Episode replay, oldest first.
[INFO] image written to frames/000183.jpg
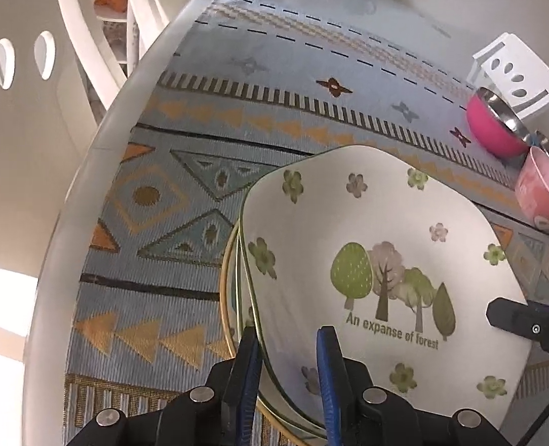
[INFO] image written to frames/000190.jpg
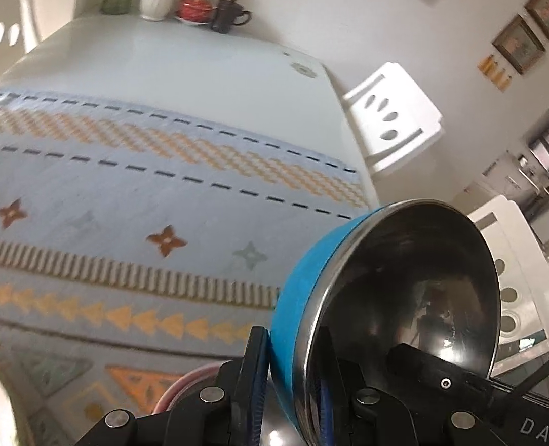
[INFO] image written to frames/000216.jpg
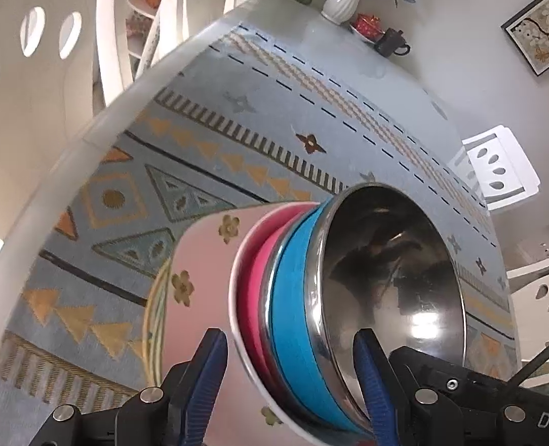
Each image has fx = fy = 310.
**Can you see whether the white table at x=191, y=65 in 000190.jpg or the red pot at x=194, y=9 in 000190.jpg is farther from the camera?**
The red pot.

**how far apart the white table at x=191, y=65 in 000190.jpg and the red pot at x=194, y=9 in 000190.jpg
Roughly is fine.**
29 cm.

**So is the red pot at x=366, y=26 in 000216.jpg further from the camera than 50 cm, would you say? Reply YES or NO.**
YES.

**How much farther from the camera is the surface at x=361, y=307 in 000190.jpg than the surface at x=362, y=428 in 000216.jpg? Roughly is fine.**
6 cm.

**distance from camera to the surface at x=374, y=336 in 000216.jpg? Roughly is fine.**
11 cm.

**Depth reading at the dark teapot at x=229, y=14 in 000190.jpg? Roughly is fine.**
76 cm.

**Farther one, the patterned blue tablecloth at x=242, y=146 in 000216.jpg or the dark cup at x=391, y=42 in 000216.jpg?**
The dark cup.

